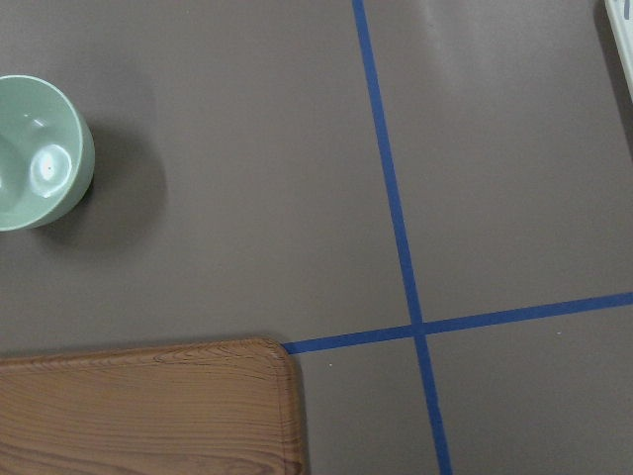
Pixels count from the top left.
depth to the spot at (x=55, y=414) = 15.6 inches
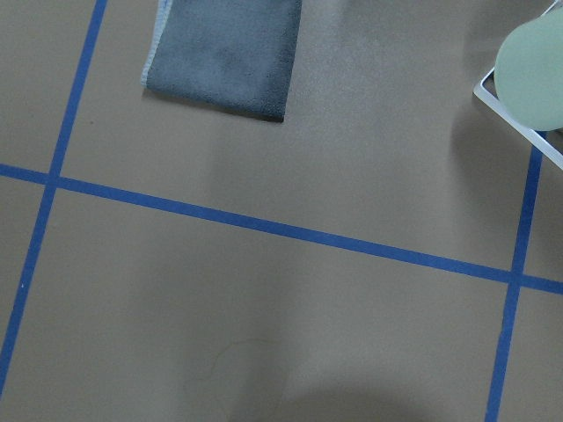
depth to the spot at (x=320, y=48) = 13.9 inches
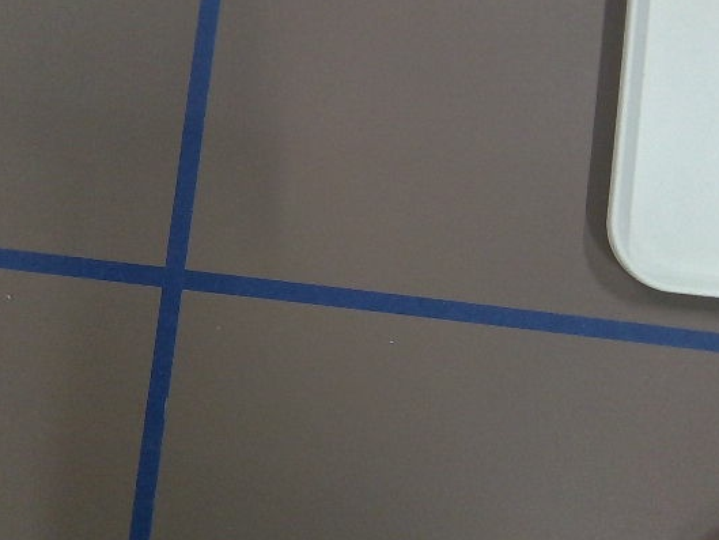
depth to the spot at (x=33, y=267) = 12.5 inches
